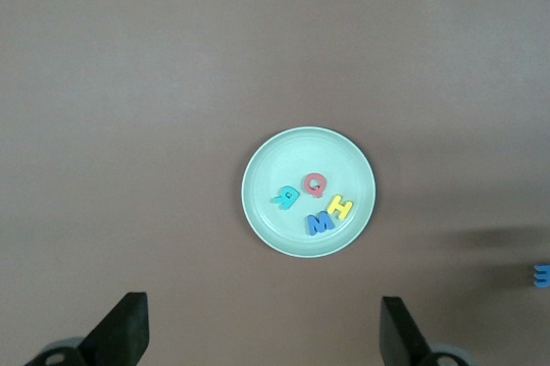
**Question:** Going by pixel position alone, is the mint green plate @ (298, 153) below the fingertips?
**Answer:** no

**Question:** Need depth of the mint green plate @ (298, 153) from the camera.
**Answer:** approx. 23.6 in

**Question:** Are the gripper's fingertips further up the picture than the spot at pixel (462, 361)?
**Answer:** yes

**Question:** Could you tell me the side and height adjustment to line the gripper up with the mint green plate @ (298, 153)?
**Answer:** 0.9 in to the right and 1.7 in up

